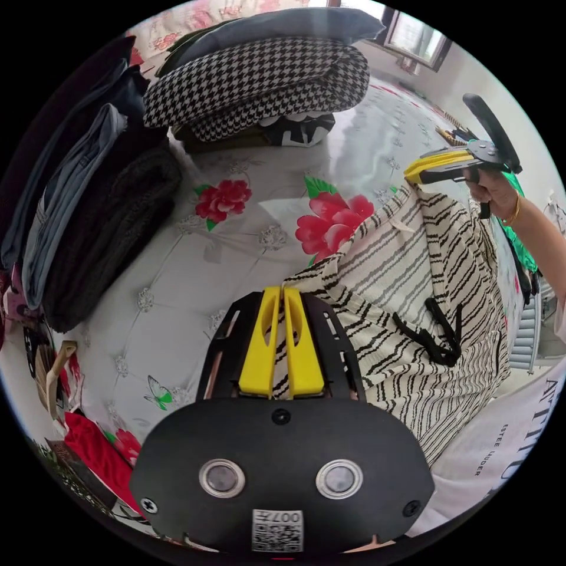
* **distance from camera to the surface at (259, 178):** 0.223 m
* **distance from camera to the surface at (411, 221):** 0.220 m
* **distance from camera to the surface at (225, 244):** 0.203 m
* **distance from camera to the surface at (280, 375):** 0.166 m
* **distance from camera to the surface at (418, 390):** 0.164 m
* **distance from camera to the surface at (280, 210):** 0.214 m
